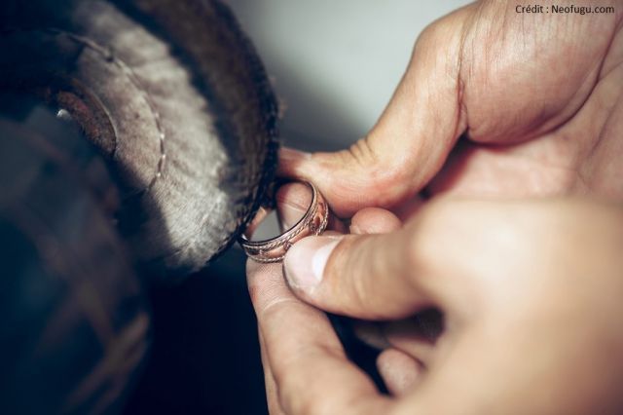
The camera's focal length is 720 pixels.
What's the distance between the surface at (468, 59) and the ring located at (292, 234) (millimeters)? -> 60 millimeters
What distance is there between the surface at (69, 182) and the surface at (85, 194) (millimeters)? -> 3 millimeters
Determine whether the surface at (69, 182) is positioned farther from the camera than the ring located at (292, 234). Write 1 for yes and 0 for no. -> 0
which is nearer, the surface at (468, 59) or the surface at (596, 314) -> The surface at (596, 314)
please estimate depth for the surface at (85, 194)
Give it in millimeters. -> 117 millimeters
